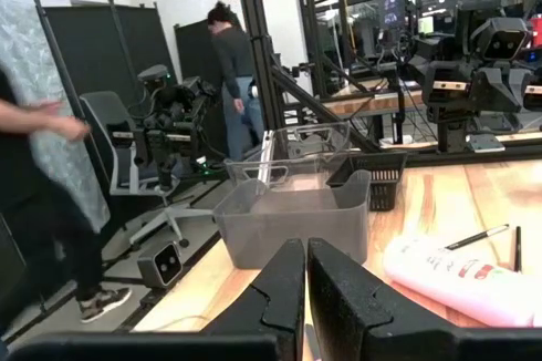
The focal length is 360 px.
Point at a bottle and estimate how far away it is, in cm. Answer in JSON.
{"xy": [498, 297], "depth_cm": 29.1}
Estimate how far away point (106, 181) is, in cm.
235.0
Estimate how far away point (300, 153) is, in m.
0.78
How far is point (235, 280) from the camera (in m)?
0.45
